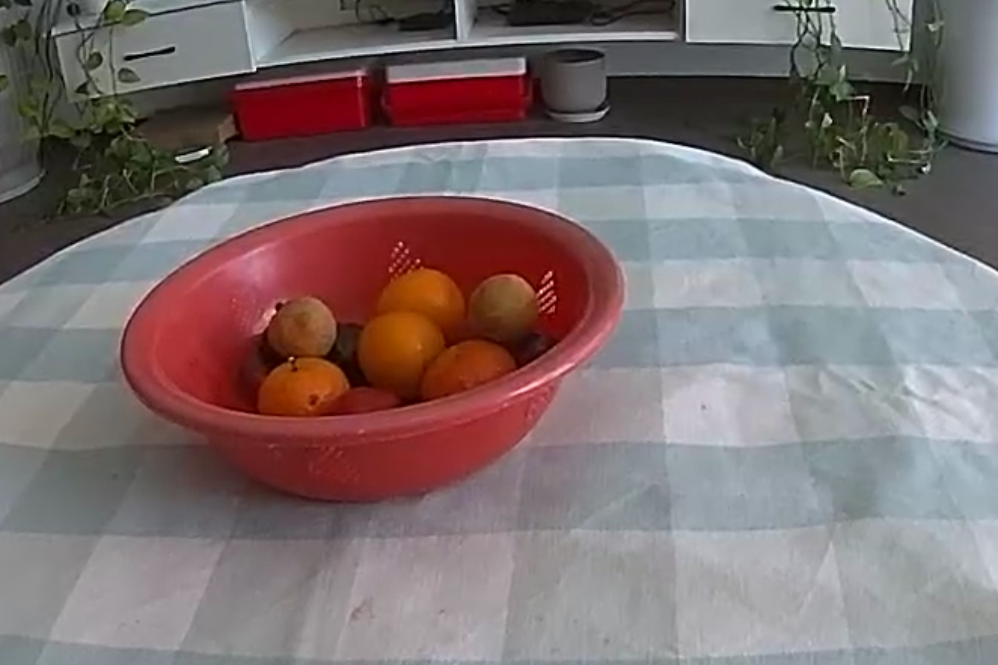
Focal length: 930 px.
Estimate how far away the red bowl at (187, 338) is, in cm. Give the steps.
Physical size: about 17.7 cm
Edge pixels: (127, 378), (617, 321)
Apparent size = sqrt((617 - 127)^2 + (378 - 321)^2) = 493 px
Depth = focal length * physical size / apparent size = 930 * 17.7 / 493 = 33.4 cm
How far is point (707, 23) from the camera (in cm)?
185.2
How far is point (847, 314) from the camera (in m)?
0.434
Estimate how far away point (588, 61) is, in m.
2.066
